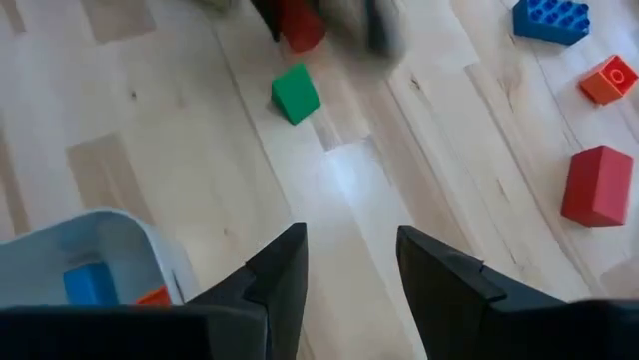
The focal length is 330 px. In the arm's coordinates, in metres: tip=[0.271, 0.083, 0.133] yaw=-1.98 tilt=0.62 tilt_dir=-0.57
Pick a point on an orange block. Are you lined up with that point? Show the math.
Orange block: pixel (606, 84)
Going straight down, the gripper lands at: (318, 253)
Offset right in the image ≈ 0.262 m
Offset up in the image ≈ 0.152 m
Image right, in the arm's axes = (cos(yaw), sin(yaw)) = (cos(-1.98), sin(-1.98)) = (-0.398, -0.917)
Image up, in the arm's axes = (-sin(yaw), cos(yaw)) = (0.917, -0.398)
Move = offset right × image right + offset up × image up = 0.262 × (-0.398, -0.917) + 0.152 × (0.917, -0.398) = (0.035, -0.301) m
Goal = tip + move = (0.271, 0.083) + (0.035, -0.301) = (0.306, -0.218) m
Length of the move = √(0.035² + (-0.301)²) = 0.303 m
Lined up (within 0.02 m)? 0.303 ≥ 0.02, so no
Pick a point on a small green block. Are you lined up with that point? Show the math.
Small green block: pixel (294, 94)
Going straight down, the gripper lands at: (318, 253)
Offset right in the image ≈ -0.023 m
Offset up in the image ≈ 0.120 m
Image right, in the arm's axes = (cos(yaw), sin(yaw)) = (cos(-1.98), sin(-1.98)) = (-0.398, -0.917)
Image up, in the arm's axes = (-sin(yaw), cos(yaw)) = (0.917, -0.398)
Move = offset right × image right + offset up × image up = -0.023 × (-0.398, -0.917) + 0.120 × (0.917, -0.398) = (0.119, -0.027) m
Goal = tip + move = (0.271, 0.083) + (0.119, -0.027) = (0.390, 0.056) m
Length of the move = √(0.119² + (-0.027)²) = 0.122 m
Lined up (within 0.02 m)? 0.122 ≥ 0.02, so no
